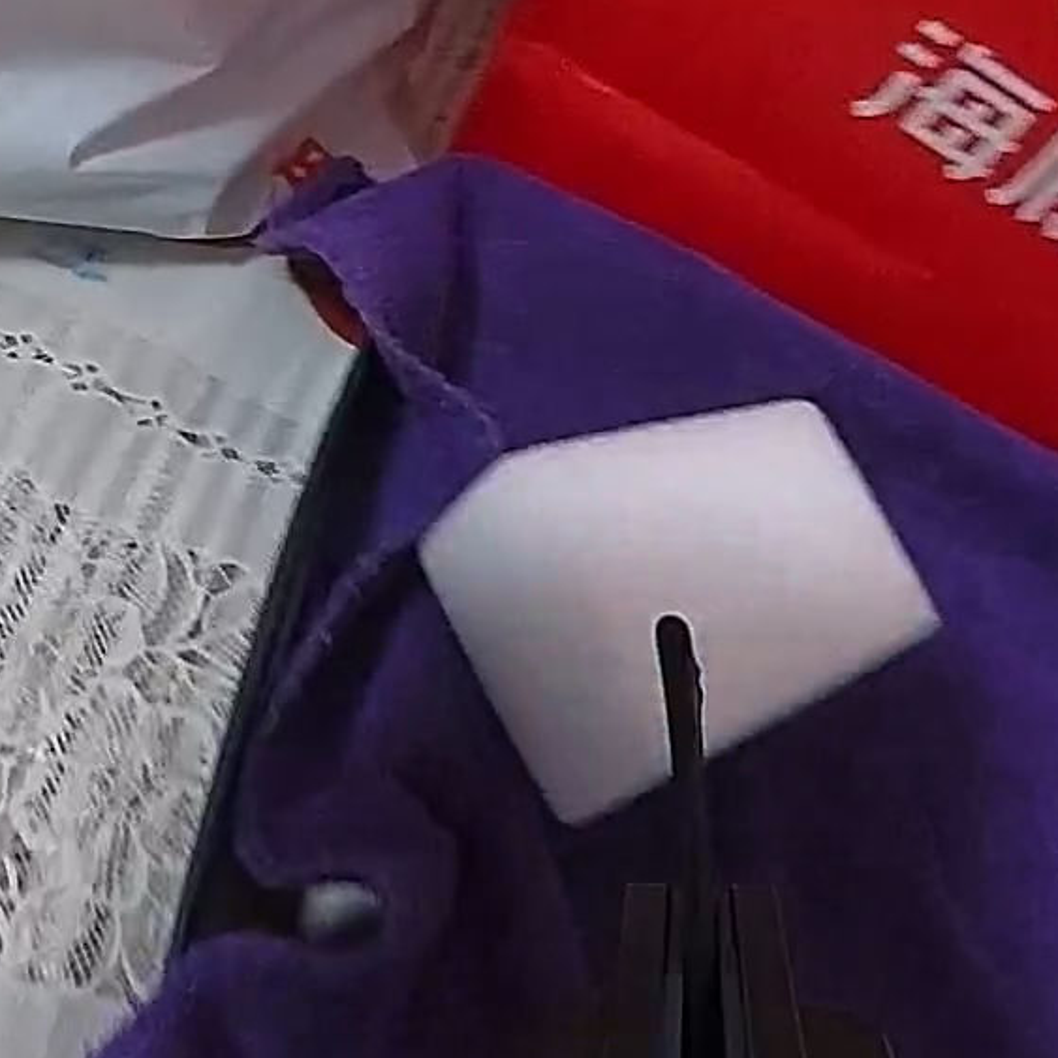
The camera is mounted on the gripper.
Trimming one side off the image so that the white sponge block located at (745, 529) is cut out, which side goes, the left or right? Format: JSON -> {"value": "right"}
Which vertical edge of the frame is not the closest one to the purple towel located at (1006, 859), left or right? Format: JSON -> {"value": "left"}
